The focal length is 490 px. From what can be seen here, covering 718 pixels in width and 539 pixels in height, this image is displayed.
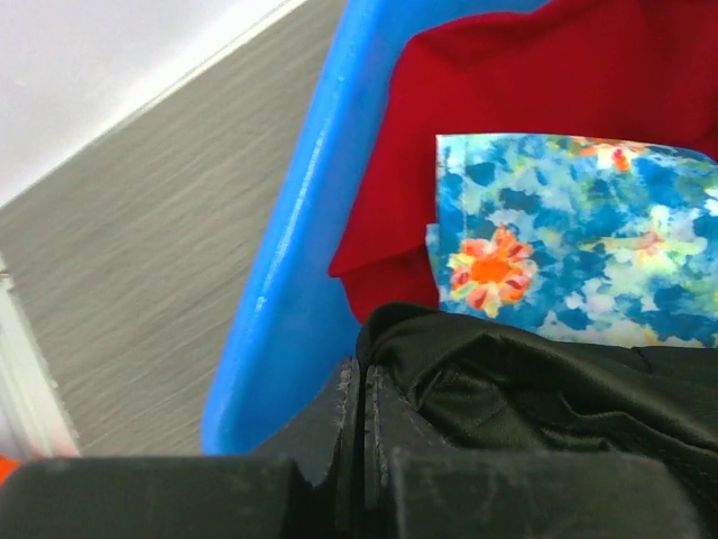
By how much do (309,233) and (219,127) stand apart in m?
0.196

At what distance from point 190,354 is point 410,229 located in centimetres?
22.5

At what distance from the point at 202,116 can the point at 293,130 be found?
7.6cm

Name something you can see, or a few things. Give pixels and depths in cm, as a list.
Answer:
- floral cloth (620,236): 18.3 cm
- red garment (565,90): 21.4 cm

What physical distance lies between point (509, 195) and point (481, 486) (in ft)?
0.579

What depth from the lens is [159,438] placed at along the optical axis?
0.377 m

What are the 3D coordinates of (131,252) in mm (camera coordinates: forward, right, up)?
(386, -180, 14)

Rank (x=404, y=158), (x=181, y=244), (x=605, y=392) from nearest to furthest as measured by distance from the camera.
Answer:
(x=605, y=392) < (x=404, y=158) < (x=181, y=244)

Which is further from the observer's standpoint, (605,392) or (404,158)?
(404,158)

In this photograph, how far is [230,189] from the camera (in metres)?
0.369

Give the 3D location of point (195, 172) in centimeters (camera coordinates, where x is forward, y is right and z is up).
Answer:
(37.6, -12.6, 7.5)

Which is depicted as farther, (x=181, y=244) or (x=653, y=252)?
(x=181, y=244)

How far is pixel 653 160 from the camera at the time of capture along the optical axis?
180 mm

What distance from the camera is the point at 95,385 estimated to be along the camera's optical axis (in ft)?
1.282

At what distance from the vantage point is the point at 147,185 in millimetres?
385

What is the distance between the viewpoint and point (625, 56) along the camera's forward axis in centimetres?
20.6

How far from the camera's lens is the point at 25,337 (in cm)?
41.4

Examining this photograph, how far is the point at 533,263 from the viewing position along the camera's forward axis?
0.646 feet
